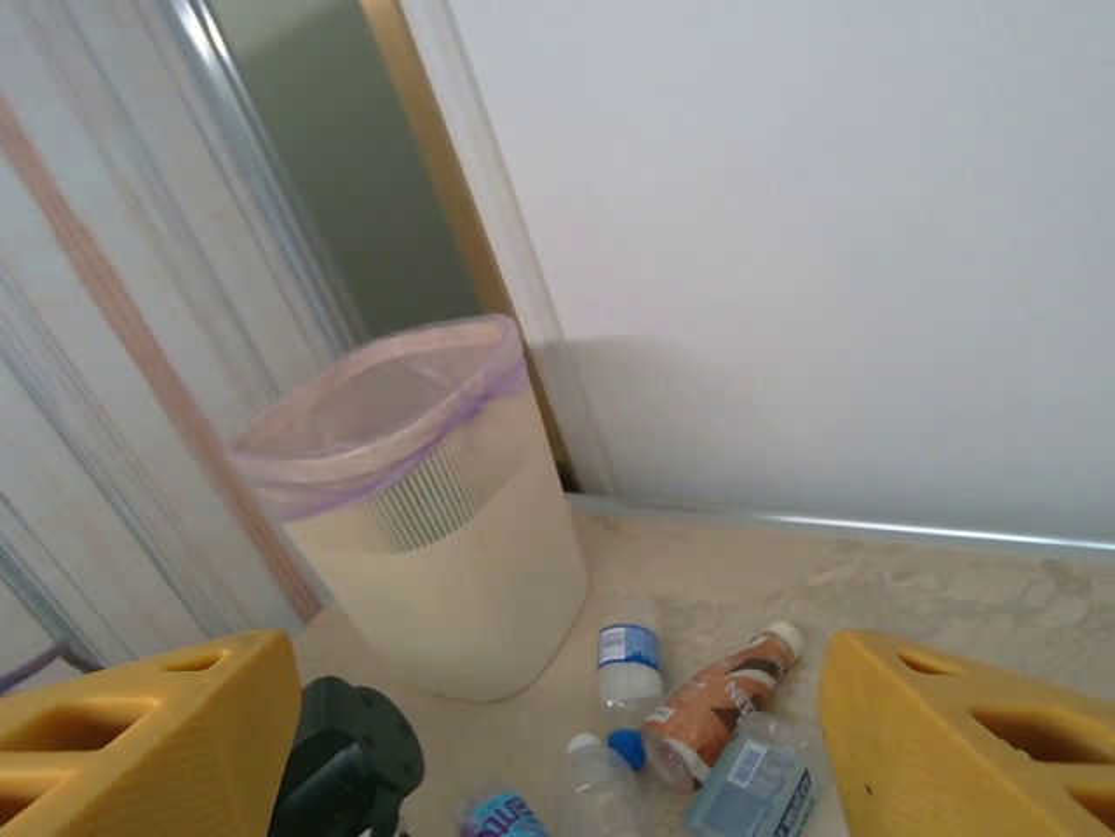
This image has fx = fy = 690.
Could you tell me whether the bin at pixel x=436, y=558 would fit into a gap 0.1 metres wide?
No
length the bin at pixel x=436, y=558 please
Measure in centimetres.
It's about 38.7 centimetres long.
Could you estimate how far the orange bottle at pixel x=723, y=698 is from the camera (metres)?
Maybe 0.513 metres.
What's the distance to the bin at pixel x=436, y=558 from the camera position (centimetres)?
That's 56.9 centimetres.
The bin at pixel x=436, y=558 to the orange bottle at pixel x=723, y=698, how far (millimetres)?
Approximately 250 millimetres.
